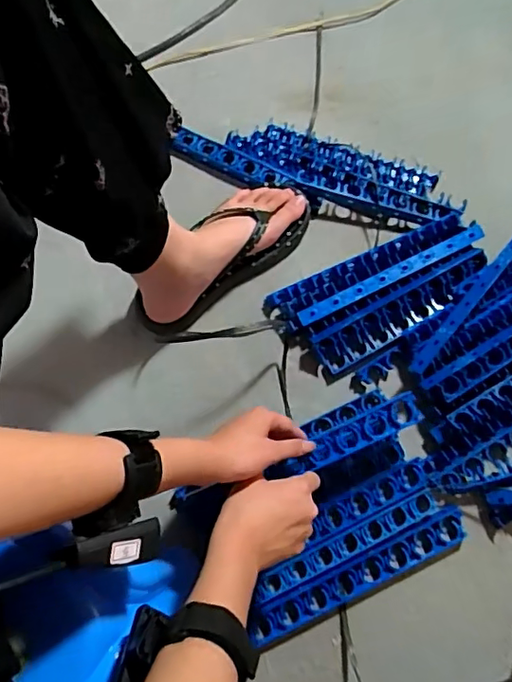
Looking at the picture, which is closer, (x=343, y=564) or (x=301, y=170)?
(x=343, y=564)

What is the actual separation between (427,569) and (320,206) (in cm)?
44.4

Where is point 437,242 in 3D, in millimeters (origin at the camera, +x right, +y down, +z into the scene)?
(219, -118, 655)

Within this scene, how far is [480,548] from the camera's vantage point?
0.594 metres

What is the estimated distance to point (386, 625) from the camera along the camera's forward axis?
57.0 cm

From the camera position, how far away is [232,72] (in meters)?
0.765

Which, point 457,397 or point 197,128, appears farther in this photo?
point 197,128

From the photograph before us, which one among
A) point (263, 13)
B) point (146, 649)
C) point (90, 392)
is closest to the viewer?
point (146, 649)

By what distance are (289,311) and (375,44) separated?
0.434 metres

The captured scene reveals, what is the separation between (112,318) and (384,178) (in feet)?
1.273

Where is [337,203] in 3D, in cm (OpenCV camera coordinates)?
(10.3, -17.5, 68.9)

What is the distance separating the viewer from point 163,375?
64.2 cm

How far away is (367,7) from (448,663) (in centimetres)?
84.5

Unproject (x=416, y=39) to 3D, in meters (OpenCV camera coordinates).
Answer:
(0.233, -0.438, 0.790)

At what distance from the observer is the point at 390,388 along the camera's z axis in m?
0.642

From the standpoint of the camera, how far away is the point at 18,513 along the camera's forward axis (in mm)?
300

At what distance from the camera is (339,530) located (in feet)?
1.906

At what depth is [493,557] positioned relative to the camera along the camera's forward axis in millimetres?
592

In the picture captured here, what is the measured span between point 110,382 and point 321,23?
1.918 feet

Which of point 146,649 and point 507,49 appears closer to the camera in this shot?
point 146,649

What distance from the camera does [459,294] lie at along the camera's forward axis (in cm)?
63.7

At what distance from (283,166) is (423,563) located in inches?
19.64

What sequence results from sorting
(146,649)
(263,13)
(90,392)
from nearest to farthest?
(146,649)
(90,392)
(263,13)
